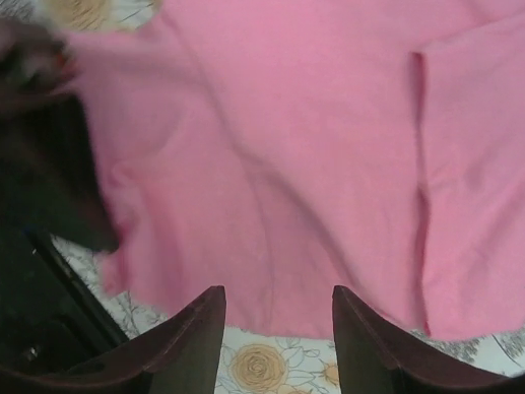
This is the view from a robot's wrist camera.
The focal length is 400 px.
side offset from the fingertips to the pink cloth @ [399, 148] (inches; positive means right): 3
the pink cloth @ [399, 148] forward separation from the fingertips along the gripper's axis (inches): 5
